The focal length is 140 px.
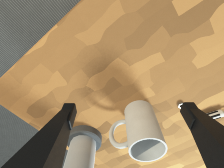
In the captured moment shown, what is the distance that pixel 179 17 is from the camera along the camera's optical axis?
231 mm

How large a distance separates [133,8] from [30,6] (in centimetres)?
81.9

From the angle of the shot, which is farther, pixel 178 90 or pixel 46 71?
pixel 178 90

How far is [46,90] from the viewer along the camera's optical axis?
11.94 inches

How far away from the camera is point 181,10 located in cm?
22.6

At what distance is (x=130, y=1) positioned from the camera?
220 millimetres

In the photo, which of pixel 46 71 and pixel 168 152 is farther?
pixel 168 152

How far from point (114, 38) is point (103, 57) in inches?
1.54

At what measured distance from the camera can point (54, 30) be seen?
24.1 centimetres

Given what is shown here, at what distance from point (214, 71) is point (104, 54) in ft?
0.706

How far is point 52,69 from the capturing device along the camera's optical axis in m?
0.278

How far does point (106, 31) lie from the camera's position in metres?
0.242

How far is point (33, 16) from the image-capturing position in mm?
828

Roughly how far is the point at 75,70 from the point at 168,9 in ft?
0.624

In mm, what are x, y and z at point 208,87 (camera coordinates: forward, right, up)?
(299, 201, -7)

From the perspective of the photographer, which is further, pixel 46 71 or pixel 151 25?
pixel 46 71

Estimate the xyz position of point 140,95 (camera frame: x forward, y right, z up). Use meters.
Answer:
(0.310, 0.061, -0.025)
